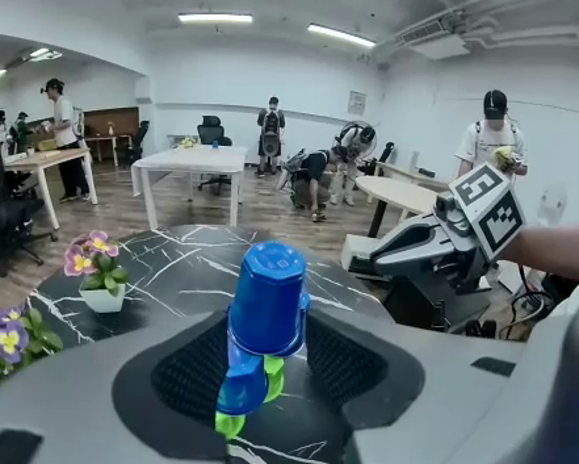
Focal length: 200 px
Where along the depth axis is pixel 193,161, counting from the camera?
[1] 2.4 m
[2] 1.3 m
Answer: [2] 1.3 m
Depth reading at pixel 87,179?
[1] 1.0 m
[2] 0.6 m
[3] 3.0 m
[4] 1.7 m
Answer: [4] 1.7 m
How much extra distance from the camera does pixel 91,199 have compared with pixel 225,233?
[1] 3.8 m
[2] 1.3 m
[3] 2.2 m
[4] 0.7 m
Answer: [2] 1.3 m
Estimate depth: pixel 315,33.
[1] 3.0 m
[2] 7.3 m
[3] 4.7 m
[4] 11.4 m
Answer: [1] 3.0 m
